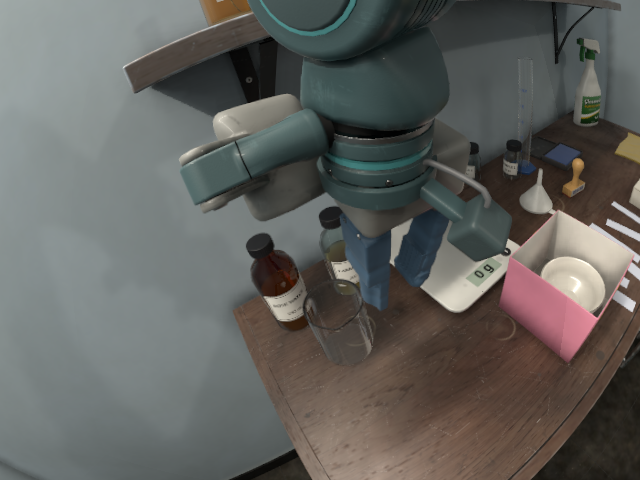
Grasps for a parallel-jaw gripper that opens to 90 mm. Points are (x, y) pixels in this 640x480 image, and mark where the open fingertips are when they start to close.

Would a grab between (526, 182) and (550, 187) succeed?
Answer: Yes

